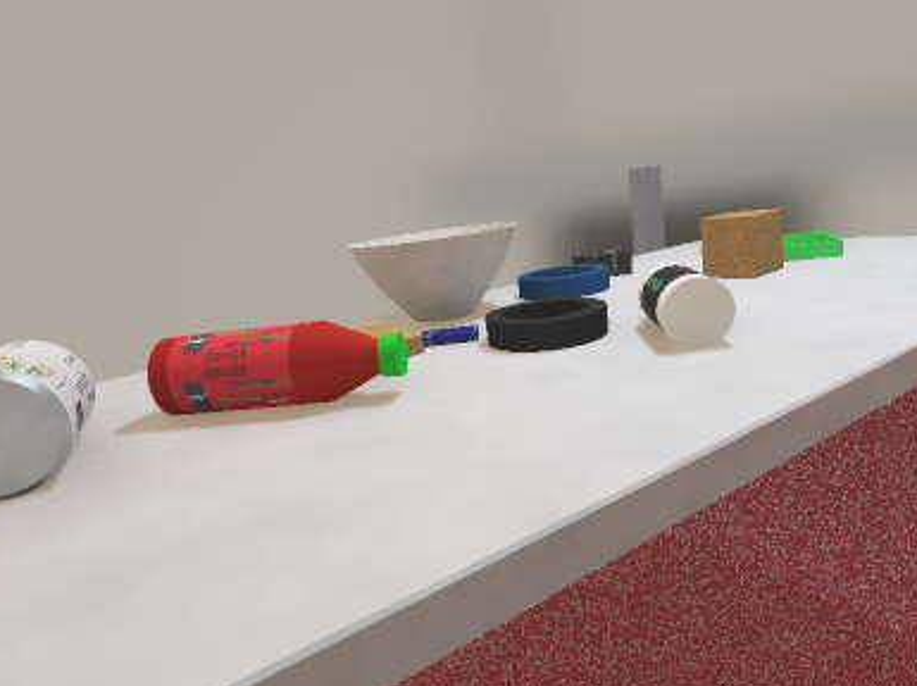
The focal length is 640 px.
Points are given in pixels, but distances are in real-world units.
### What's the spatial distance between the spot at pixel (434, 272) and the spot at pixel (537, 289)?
0.149 m

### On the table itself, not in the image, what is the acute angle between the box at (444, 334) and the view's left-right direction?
4°

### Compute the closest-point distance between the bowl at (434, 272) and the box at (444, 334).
0.067 m

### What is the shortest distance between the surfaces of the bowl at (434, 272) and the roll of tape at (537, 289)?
0.038 m

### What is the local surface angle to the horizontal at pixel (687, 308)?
90°

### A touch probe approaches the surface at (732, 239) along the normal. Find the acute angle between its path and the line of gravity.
90°

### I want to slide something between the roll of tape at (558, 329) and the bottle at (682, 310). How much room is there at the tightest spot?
0.027 m

